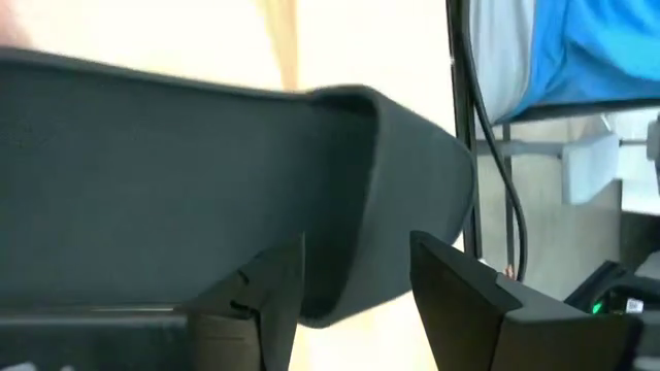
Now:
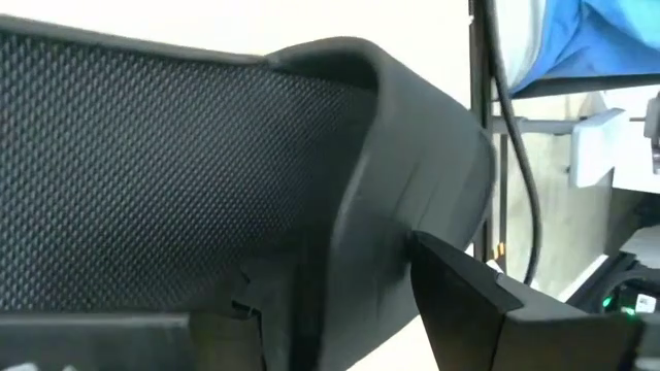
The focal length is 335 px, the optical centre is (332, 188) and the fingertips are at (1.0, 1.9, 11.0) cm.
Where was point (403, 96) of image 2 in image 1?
[397, 126]
